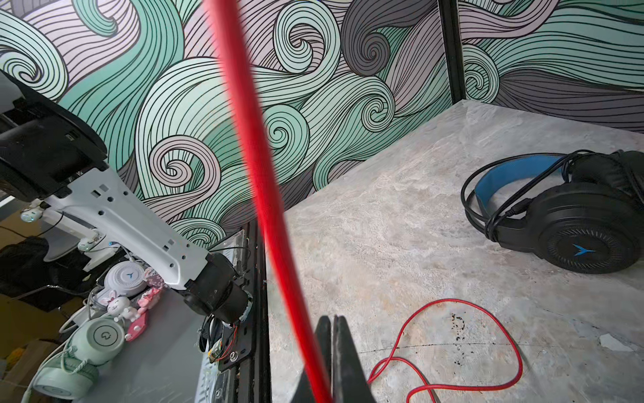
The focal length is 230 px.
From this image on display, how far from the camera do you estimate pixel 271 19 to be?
52.6 cm

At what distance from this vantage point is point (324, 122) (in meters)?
0.667

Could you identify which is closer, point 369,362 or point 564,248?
point 564,248

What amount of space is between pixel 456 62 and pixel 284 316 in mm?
779

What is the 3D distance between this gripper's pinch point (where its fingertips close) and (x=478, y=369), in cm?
27.5

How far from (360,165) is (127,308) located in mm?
732

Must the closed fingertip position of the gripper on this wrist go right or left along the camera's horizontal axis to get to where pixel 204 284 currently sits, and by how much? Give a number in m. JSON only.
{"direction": "left", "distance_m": 0.212}

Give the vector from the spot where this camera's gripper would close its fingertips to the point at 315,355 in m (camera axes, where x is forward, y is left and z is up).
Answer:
(-0.027, 0.004, 0.007)

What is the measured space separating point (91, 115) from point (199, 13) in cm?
33.1

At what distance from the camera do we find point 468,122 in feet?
1.965

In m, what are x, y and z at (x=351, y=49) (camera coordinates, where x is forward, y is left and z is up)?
(0.599, -0.054, 0.367)

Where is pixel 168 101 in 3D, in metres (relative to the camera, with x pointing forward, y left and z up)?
(0.543, 0.392, 0.217)

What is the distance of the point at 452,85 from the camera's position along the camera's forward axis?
712 millimetres

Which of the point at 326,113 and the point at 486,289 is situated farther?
the point at 326,113

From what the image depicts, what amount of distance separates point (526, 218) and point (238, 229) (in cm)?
72.3

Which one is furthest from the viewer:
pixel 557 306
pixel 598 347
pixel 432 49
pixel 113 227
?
pixel 432 49

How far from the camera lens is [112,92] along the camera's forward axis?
51.0 centimetres

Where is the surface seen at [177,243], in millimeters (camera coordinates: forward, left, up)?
(359, 245, -67)

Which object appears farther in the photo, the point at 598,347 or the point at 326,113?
the point at 326,113

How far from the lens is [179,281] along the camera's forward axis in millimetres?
359

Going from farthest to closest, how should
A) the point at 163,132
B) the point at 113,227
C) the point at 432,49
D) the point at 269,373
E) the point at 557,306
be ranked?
the point at 432,49, the point at 163,132, the point at 269,373, the point at 113,227, the point at 557,306

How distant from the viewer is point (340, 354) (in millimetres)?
70

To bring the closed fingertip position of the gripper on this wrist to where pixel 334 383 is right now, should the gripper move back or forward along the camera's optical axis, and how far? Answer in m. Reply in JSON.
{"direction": "back", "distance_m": 0.032}

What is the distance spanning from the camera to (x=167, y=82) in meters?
0.527

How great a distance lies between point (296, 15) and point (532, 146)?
22.70 inches

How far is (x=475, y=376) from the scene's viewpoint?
25.9cm

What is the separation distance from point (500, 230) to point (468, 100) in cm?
50.4
